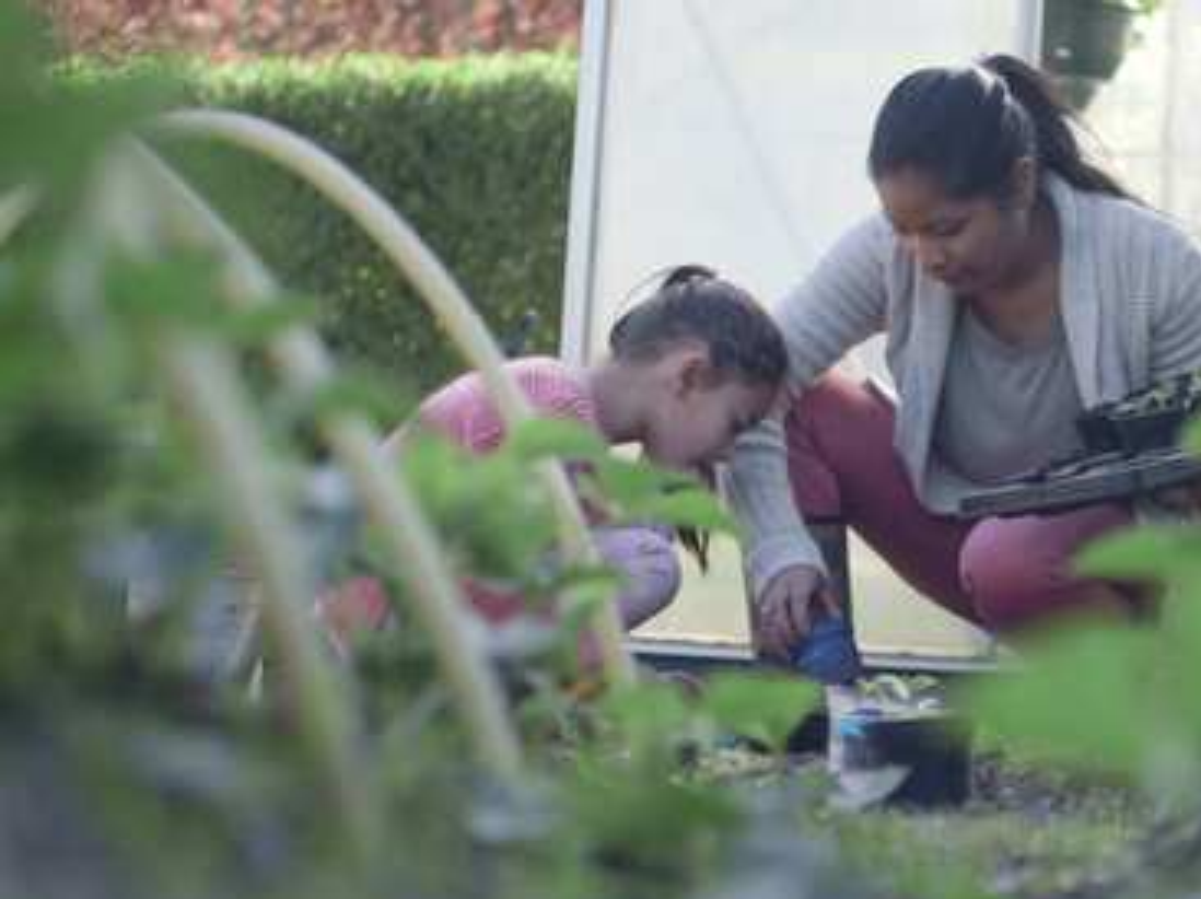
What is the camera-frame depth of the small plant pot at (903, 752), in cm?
592.4
